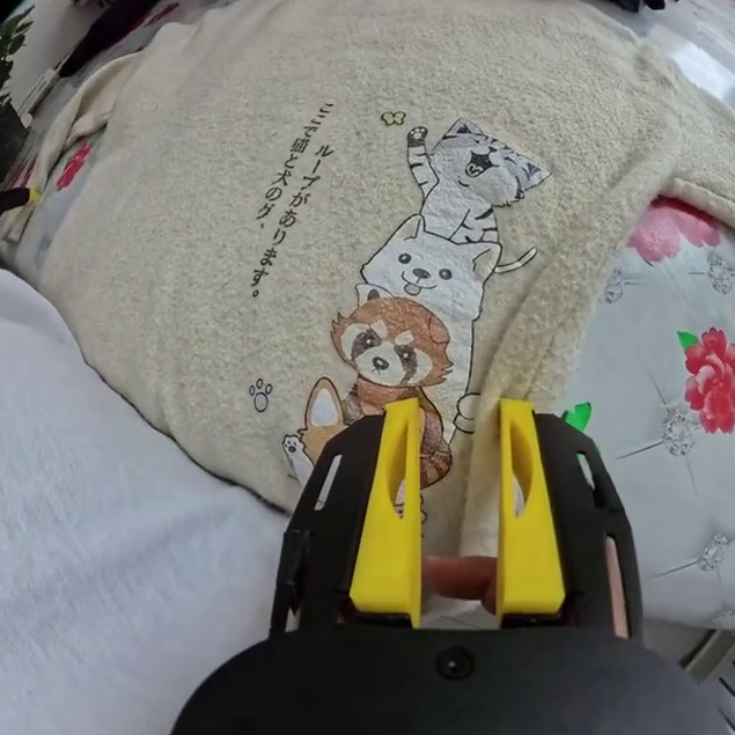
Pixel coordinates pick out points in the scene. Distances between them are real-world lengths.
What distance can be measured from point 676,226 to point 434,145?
0.229 m

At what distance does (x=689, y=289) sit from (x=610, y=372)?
120 millimetres

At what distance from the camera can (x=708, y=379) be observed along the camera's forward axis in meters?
0.176

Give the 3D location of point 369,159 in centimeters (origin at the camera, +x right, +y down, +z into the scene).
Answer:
(-0.5, -17.1, 24.3)

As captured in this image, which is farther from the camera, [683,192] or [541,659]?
[683,192]

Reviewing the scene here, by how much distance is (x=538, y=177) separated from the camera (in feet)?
0.687

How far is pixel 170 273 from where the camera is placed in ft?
0.898

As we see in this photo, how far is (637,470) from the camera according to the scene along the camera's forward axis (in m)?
0.185

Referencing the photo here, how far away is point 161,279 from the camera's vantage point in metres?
0.276

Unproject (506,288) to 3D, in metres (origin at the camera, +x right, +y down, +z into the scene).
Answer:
(0.094, -0.057, 0.209)

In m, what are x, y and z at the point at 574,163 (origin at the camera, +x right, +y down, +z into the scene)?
(0.156, -0.174, 0.203)

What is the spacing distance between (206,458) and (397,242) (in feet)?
0.751

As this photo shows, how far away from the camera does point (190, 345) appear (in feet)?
0.849

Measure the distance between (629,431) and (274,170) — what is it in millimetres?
366

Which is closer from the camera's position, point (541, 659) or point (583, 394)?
point (541, 659)

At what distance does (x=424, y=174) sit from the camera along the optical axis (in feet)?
0.762

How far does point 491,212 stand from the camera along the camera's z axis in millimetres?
217

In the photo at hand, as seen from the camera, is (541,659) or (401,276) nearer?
(541,659)

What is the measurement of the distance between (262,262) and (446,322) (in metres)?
0.152

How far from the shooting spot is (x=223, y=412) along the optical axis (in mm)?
245

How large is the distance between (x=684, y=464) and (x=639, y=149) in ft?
0.915
